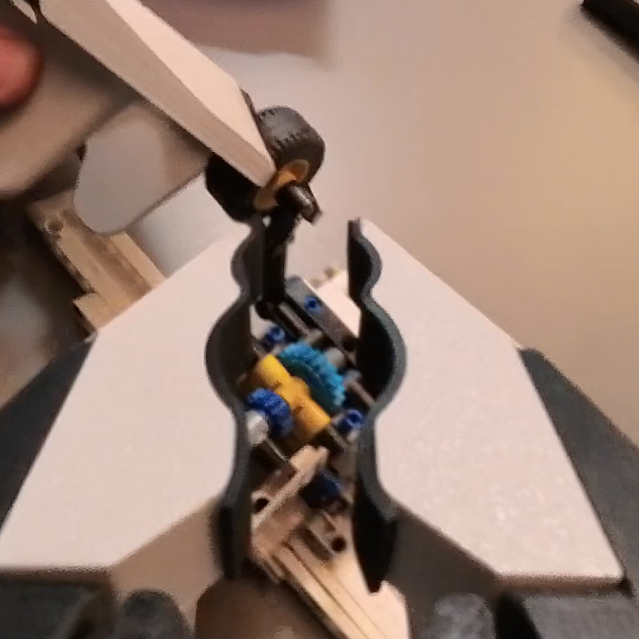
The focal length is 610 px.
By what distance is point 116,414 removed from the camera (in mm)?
82

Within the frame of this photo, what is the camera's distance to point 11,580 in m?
0.064

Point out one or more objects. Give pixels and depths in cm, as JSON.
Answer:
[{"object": "wheel", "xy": [289, 145], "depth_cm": 14.1}]

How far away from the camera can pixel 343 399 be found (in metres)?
0.170

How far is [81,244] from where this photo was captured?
0.213 m

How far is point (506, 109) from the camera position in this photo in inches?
13.14

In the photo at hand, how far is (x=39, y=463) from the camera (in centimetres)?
7.5

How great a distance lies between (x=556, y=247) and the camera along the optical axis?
11.73 inches
